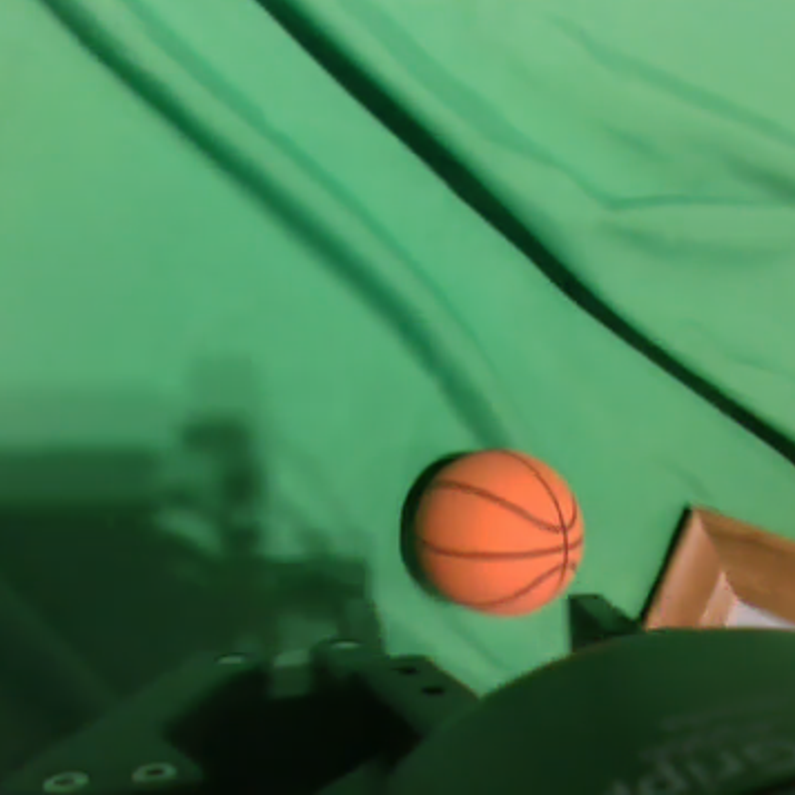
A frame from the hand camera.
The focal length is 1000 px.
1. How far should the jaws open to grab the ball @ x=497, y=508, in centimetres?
About 5.8 centimetres
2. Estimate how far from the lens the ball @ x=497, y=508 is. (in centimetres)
About 34.9 centimetres
